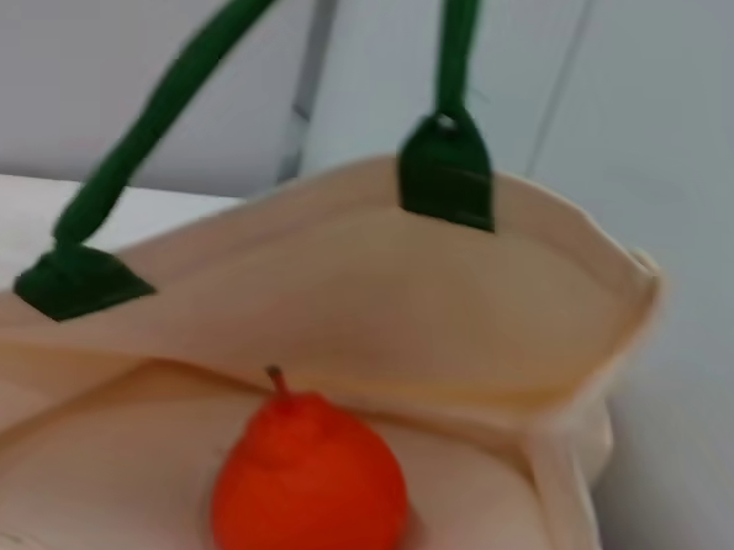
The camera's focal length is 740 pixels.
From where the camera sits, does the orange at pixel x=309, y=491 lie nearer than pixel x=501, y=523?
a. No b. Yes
b.
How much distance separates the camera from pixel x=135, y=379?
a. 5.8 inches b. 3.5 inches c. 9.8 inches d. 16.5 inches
d.
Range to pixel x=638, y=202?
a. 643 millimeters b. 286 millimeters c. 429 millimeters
c.
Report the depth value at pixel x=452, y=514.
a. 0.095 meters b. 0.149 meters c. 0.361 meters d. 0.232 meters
c.
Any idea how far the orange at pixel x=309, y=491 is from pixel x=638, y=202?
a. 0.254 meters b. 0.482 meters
a.
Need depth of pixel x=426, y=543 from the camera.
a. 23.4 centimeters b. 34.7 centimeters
b.
